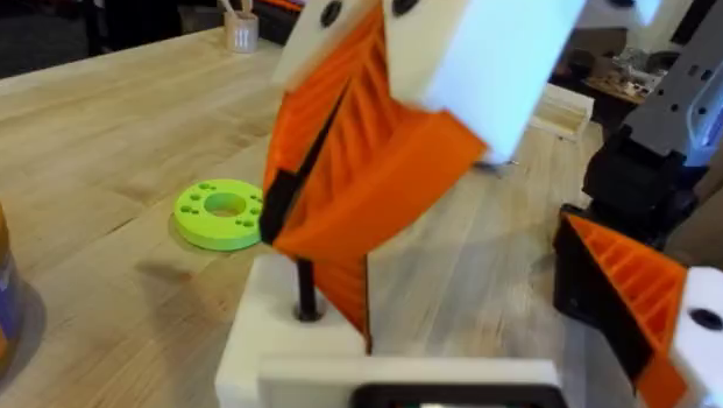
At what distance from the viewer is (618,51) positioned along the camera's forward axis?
1682 mm

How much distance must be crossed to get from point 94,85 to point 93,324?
16.12 inches

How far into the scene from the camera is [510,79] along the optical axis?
0.12m

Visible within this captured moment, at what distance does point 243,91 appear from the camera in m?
0.66

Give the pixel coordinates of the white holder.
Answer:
(267, 342)

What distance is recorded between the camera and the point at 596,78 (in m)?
1.67

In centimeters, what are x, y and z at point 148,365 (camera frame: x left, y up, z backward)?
(14.6, -11.1, -29.0)

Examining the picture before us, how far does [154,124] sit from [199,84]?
142 millimetres

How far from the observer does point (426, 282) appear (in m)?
0.41

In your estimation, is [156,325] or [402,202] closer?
[402,202]

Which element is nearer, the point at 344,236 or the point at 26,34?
the point at 344,236

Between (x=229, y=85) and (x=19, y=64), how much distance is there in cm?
227.7

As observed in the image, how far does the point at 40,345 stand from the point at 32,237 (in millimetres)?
115

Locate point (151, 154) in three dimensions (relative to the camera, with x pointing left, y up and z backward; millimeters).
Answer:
(238, 56, -483)

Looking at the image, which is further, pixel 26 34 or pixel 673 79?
pixel 26 34

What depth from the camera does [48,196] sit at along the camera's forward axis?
1.310 ft

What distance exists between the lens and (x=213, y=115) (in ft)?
1.90

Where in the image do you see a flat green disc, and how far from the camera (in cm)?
(221, 212), 42.1 cm

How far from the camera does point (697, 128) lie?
0.36 metres
